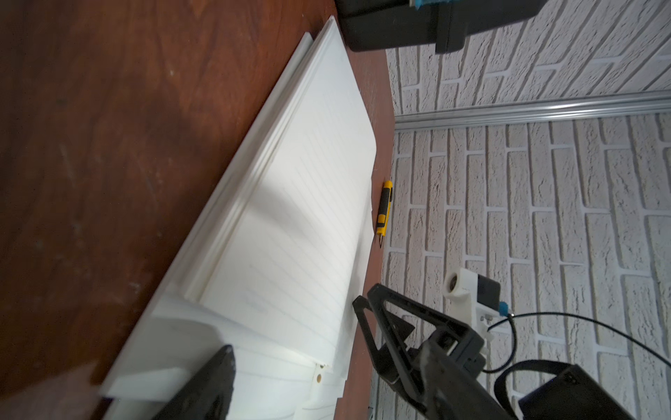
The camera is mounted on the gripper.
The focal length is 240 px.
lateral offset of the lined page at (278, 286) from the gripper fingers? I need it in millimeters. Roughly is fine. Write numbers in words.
twenty-eight millimetres to the left
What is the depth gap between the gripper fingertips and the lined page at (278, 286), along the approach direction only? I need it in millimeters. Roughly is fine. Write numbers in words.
thirty-four millimetres
